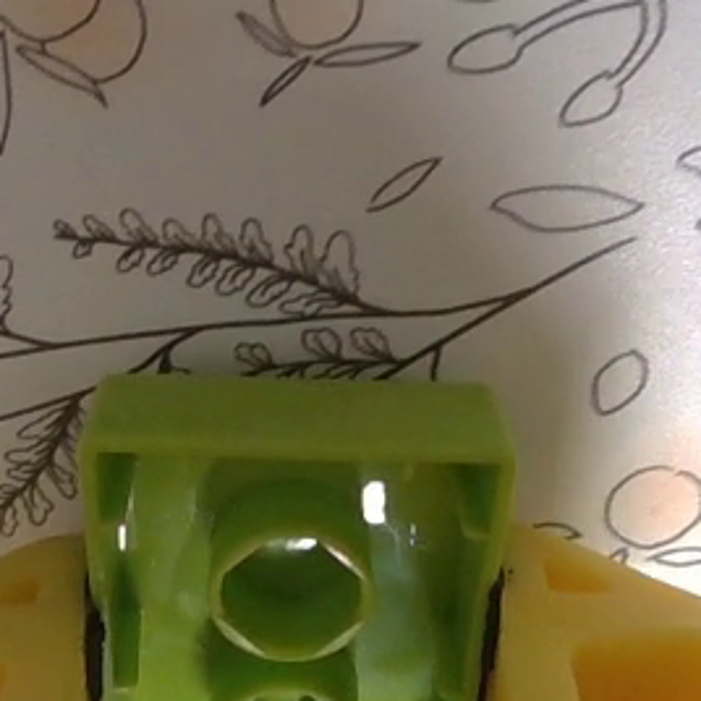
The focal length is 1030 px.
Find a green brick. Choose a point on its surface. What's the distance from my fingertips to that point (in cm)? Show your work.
Where the fingertips would meet: at (284, 589), depth ≈ 9.3 cm
Green brick: at (296, 534), depth ≈ 7.9 cm
Ahead = object depth - fingertip depth = 7.9 - 9.3 = -1.4 cm
Right of the fingertips ≈ 0.1 cm
Down from the fingertips ≈ -1.0 cm
Distance = √(ahead² + right² + down²) = √((-1.4)² + 0.1² + (-1.0)²) = 1.7 cm
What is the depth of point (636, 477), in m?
0.090
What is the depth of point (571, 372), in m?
0.087
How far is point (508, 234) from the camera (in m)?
0.082
